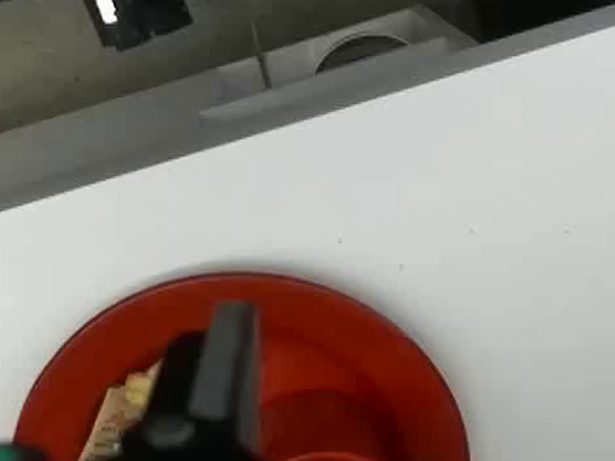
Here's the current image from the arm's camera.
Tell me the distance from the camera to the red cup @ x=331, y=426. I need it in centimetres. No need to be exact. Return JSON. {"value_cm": 51}
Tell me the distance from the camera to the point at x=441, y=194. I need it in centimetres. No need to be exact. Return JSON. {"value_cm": 52}
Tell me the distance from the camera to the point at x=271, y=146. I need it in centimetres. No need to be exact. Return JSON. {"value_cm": 51}
